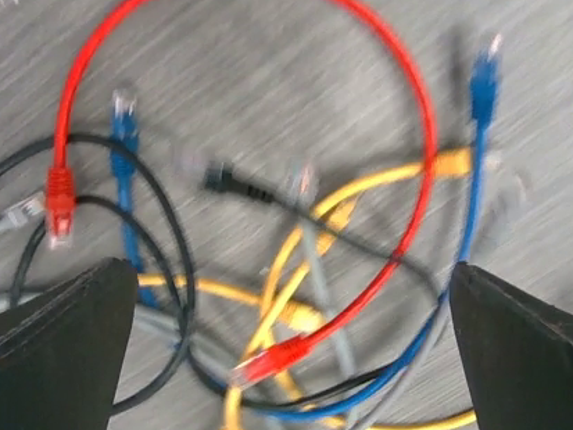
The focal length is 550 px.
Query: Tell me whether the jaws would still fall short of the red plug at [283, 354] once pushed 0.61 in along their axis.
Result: yes
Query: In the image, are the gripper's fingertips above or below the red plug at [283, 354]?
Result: above
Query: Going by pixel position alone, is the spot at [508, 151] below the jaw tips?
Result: no
